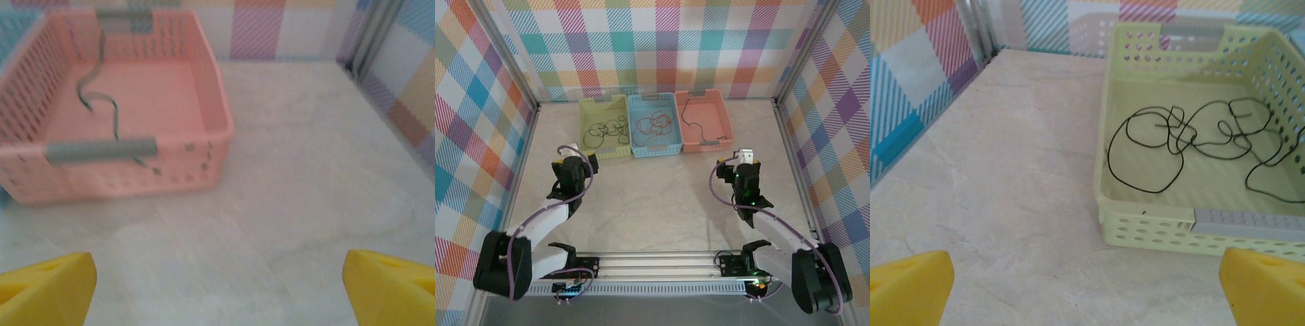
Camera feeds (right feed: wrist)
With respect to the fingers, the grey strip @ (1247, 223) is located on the right.
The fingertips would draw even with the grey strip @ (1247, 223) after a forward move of 5.9cm.
